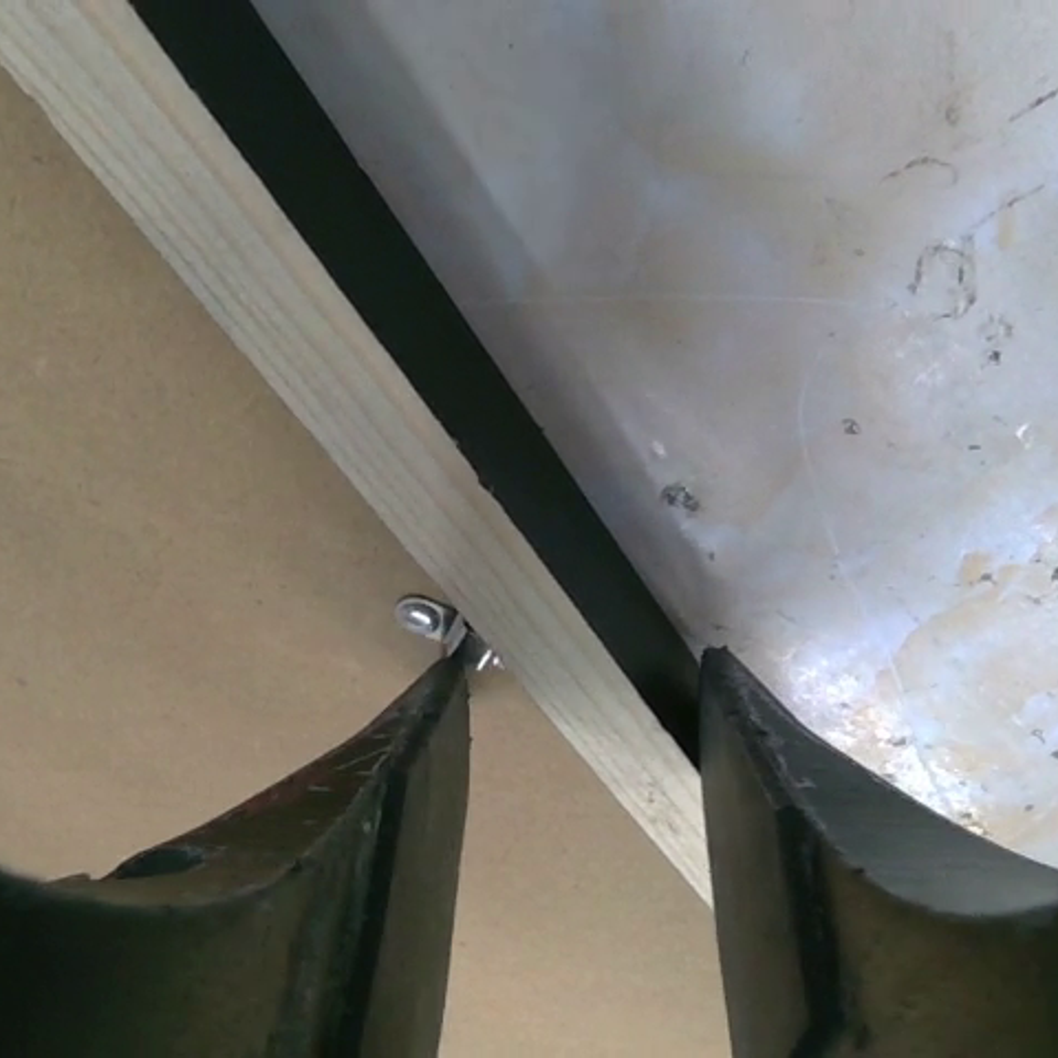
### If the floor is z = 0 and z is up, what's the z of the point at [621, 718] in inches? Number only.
0.6

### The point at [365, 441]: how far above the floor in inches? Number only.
0.6

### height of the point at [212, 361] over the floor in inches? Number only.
0.0

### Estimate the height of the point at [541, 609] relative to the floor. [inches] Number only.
0.6

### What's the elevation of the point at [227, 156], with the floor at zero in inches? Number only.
0.6

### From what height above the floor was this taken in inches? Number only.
4.2

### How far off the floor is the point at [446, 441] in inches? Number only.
0.6

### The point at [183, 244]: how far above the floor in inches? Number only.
0.6

